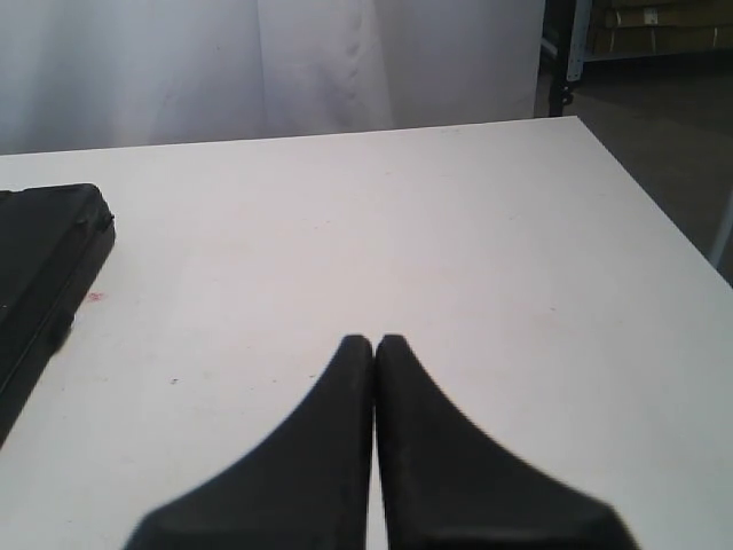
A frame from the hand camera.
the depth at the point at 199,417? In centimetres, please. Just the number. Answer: 34.0
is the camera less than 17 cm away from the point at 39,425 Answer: No
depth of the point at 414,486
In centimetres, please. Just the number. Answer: 6.2
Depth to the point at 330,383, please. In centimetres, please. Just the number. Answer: 9.4
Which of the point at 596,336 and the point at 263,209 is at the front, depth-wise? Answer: point at 596,336
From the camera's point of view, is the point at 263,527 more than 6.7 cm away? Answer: No
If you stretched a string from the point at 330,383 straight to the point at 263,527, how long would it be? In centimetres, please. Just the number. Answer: 4.2
